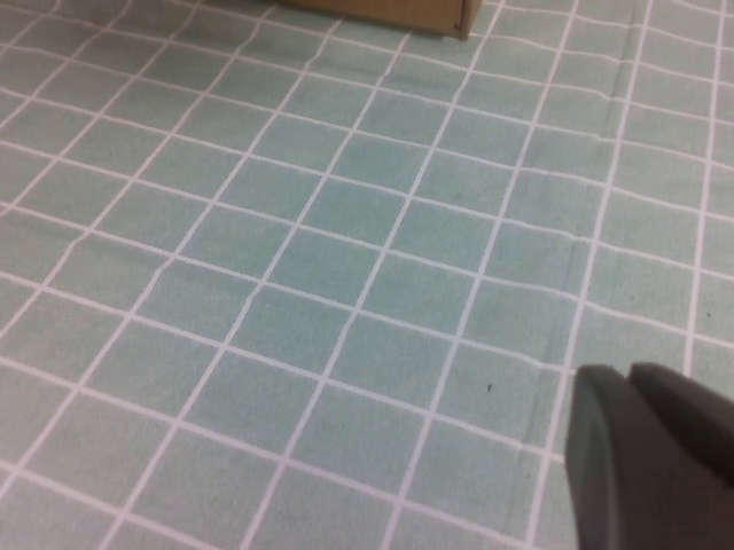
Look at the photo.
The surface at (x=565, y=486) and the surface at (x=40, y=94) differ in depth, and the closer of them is the surface at (x=565, y=486).
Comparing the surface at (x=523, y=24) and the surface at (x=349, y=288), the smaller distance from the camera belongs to the surface at (x=349, y=288).
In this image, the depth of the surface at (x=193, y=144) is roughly 39cm.
